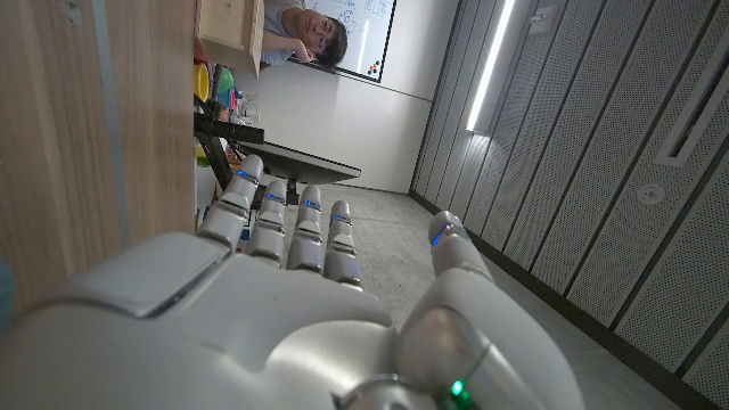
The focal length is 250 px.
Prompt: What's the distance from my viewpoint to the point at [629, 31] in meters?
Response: 1.08 m

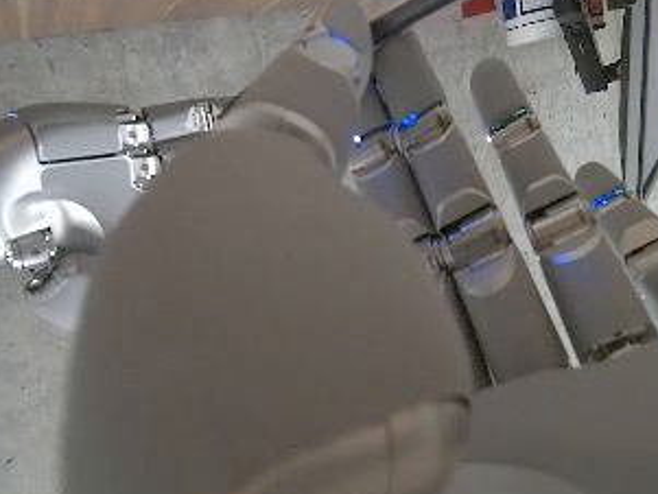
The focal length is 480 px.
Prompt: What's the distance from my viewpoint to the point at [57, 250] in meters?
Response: 0.31 m

